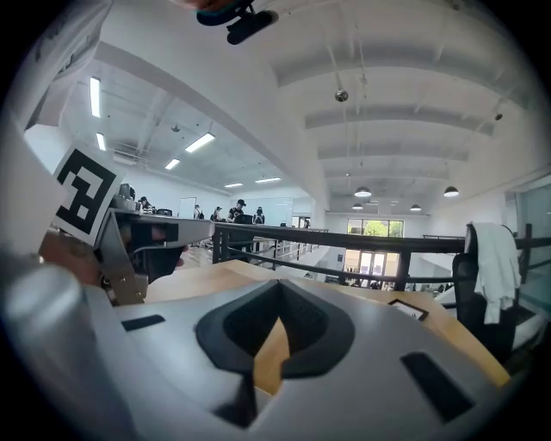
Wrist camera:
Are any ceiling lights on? Yes, several are lit.
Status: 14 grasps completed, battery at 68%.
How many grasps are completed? 14 grasps
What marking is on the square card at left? A blocky black-and-white pattern
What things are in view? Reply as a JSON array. ["gripper", "black-and-white marker", "railing", "table", "chair", "white cloth", "people", "ceiling lights", "windows"]
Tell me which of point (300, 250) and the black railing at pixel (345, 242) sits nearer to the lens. black railing at pixel (345, 242)
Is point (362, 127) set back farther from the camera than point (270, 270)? yes
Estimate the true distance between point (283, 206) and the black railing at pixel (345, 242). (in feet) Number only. 15.0
